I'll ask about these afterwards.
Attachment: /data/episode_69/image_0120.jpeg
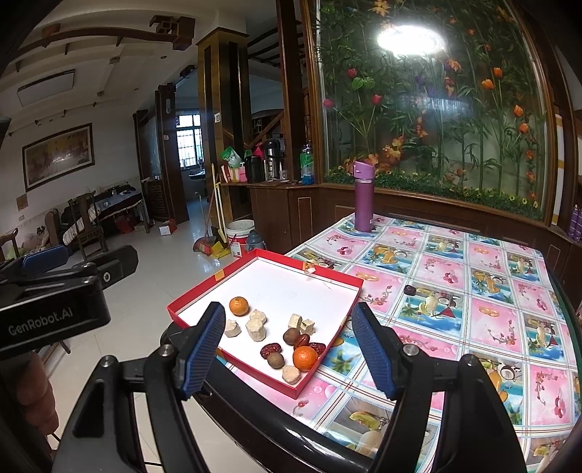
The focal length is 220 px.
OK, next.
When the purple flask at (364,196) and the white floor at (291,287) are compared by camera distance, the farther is the purple flask.
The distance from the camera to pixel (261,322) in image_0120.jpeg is 0.31 meters.
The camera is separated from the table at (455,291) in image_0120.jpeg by 0.37 meters.
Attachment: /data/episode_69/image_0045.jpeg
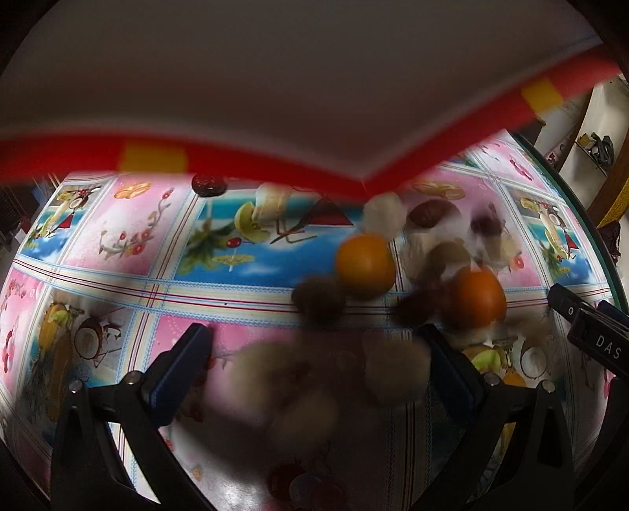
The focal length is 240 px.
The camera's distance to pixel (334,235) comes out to 0.15 meters.
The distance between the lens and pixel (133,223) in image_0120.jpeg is 3.41 meters.
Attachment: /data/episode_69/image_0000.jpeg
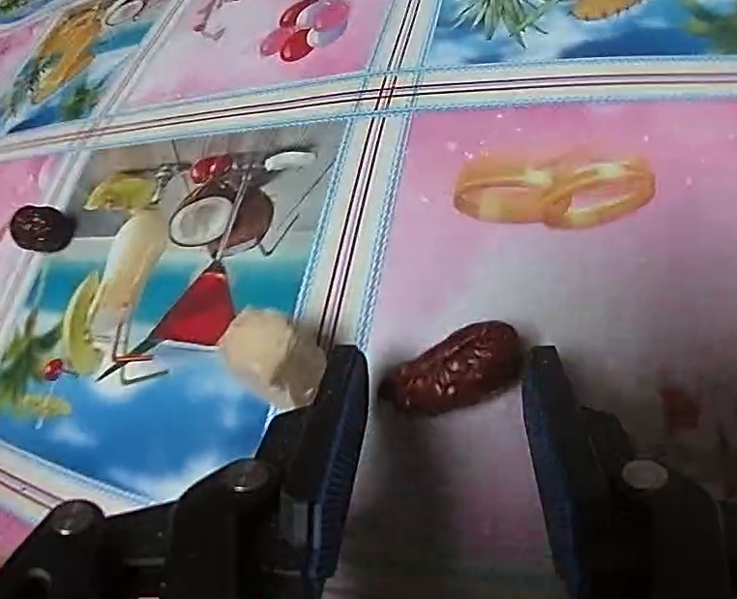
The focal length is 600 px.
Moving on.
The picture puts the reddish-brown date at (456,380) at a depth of 0.12 meters.
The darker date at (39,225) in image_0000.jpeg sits 0.20 meters from the camera.
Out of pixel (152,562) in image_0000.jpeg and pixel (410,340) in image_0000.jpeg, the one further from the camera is pixel (410,340) in image_0000.jpeg.
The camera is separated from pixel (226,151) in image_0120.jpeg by 1.92 meters.
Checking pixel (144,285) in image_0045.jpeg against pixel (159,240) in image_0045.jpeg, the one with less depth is pixel (144,285) in image_0045.jpeg.
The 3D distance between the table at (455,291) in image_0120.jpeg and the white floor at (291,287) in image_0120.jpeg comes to 0.35 meters.
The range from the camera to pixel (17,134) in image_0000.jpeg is 0.27 meters.
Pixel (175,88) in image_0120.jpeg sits 2.74 meters from the camera.
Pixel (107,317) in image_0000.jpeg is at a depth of 0.18 meters.
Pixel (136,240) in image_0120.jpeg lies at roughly 2.91 meters from the camera.
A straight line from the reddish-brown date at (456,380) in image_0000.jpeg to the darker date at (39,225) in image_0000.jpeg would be 0.17 meters long.
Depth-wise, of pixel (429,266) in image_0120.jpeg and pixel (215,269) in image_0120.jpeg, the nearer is pixel (429,266) in image_0120.jpeg.
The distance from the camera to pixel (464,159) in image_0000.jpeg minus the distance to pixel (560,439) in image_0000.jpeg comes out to 0.08 meters.
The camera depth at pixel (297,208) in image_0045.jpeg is 0.16 meters.
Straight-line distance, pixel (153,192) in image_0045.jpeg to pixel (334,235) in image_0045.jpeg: 0.17 meters.
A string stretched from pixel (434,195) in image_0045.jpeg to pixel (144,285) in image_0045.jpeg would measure 0.22 meters.
